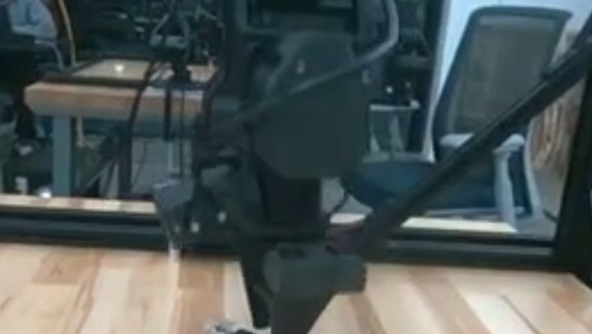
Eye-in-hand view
Tell me how far into the scene the spot at pixel 126,73 sits, measured from the camera. Use centimetres.
225

Tell me how far into the scene the spot at pixel 367,12 sits, measured from the camera. Use centimetres.
46

Tell me how far into the scene the spot at pixel 456,117 sits, measured from the camera. Use centimetres.
269

Tell me how far into the scene the spot at pixel 372,10 sits, measured from the camera. Use centimetres.
46

Tell me how far into the scene the spot at pixel 376,255 sits, measured from the camera. Use centimetres.
78

Tell me how far into the scene the spot at pixel 215,196 sits, measured from the camera. Use centimetres.
47

